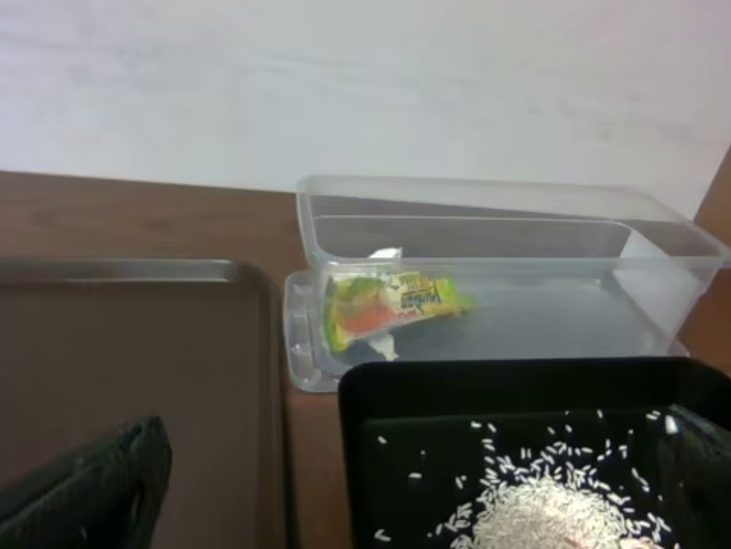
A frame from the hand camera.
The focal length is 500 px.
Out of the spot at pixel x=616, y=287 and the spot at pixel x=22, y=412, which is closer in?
spot at pixel x=22, y=412

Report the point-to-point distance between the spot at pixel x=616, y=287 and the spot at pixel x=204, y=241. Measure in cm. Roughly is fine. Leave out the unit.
37

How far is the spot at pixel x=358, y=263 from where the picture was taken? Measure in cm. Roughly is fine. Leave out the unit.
31

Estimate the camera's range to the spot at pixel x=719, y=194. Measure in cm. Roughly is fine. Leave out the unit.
63

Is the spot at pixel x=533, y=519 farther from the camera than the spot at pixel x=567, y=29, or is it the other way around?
spot at pixel x=567, y=29

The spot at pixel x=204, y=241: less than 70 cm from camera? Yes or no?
yes

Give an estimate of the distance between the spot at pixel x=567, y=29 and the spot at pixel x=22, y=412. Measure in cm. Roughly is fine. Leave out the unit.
59

